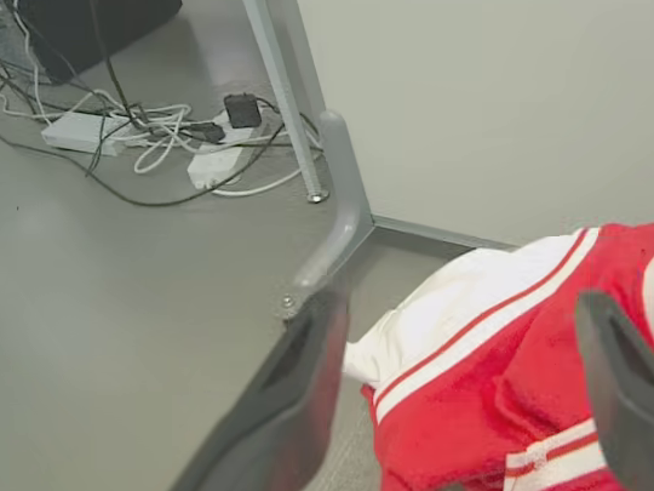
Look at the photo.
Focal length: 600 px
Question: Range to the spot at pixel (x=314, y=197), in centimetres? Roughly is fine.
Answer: It's roughly 105 centimetres from the lens.

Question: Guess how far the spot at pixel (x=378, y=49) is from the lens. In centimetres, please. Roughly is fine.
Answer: That's 70 centimetres.

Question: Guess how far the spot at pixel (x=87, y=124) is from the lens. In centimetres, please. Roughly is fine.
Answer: It's about 145 centimetres away.

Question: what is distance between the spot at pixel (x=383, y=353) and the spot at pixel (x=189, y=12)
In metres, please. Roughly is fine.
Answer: Straight line: 1.84 metres.

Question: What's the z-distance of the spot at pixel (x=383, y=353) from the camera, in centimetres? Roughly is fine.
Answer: About 29 centimetres from the camera.

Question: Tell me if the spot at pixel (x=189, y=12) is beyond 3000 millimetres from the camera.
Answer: no

